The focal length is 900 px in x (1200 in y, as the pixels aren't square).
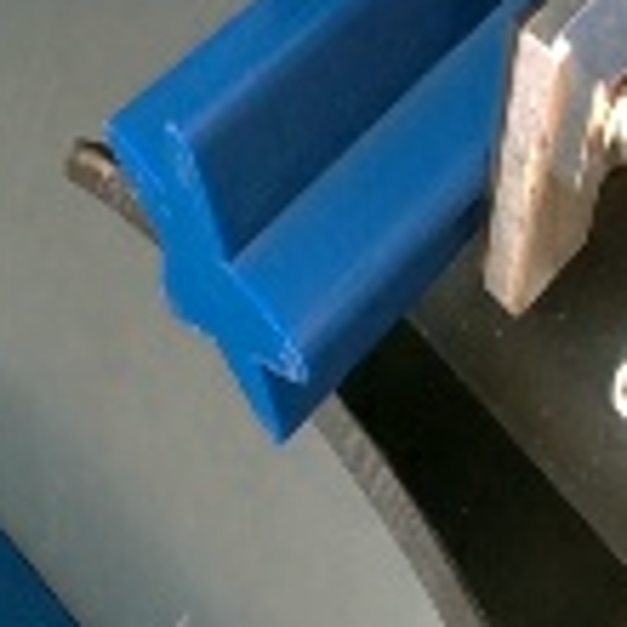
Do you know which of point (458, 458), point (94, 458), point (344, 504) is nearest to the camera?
point (458, 458)

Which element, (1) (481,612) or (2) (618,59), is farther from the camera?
(1) (481,612)

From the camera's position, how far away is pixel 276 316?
0.398 feet

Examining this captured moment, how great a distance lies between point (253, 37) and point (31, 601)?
0.209m

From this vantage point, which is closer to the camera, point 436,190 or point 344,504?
point 436,190

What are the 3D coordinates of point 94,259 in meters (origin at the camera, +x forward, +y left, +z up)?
(0.292, 0.070, 0.013)

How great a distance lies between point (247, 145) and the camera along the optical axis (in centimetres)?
12.6

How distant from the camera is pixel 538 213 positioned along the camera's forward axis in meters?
0.119

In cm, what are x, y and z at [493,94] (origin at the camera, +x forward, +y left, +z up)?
(13.8, -2.8, 2.6)

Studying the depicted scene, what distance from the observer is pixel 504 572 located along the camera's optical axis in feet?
0.498

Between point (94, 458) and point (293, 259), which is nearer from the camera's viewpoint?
point (293, 259)

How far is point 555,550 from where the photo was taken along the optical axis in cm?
16.8

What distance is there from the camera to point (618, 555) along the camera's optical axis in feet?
0.594

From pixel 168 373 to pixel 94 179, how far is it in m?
0.095

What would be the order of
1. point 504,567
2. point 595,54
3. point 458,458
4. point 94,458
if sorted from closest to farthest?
point 595,54
point 504,567
point 458,458
point 94,458

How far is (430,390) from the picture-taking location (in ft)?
0.623

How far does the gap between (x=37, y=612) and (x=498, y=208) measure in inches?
8.63

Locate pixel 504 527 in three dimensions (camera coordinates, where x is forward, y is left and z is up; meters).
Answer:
(0.164, -0.036, -0.030)

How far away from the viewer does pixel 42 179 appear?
1.016 feet

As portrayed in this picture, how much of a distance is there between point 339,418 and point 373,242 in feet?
0.146

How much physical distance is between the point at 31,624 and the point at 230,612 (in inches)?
2.90

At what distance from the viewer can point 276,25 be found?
0.134 m

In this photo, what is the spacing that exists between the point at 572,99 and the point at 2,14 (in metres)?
0.268
